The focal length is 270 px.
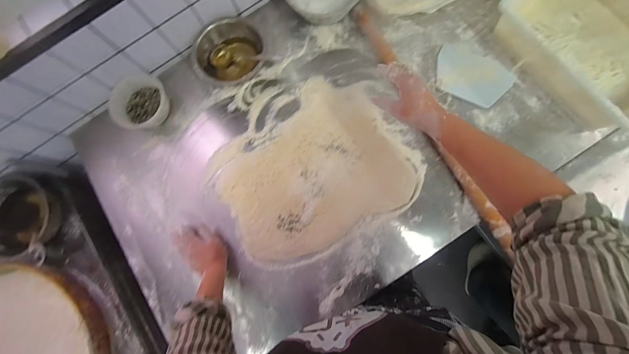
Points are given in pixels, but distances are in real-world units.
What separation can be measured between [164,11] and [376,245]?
74.0 centimetres

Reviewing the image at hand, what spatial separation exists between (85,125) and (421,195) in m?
0.933

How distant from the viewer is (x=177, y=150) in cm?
72.7

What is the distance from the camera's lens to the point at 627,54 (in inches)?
25.67

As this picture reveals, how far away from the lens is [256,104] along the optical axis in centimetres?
72.8

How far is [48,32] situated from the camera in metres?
0.551

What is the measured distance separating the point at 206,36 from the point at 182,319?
645 mm

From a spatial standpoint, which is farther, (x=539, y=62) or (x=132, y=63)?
(x=132, y=63)

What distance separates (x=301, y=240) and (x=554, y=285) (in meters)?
0.475

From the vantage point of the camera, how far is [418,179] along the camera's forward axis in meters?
0.652

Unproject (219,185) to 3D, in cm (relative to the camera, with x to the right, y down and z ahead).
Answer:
(-24.4, 2.3, 69.9)

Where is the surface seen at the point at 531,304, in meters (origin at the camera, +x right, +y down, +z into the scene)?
(0.198, 0.116, 0.247)

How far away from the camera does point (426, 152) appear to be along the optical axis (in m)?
0.667

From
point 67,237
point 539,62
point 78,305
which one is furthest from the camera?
point 67,237

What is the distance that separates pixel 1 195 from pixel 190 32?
69.5cm

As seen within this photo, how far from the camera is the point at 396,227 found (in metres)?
0.638

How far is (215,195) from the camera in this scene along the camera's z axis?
69.5cm

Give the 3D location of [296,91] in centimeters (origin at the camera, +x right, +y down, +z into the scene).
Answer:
(-4.9, -22.7, 72.1)

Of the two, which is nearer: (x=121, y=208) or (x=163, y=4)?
(x=163, y=4)

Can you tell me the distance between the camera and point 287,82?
2.384ft

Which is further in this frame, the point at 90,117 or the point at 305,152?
the point at 90,117

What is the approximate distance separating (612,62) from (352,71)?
61.5cm

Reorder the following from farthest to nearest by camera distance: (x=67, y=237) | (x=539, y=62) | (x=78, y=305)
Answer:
1. (x=67, y=237)
2. (x=78, y=305)
3. (x=539, y=62)
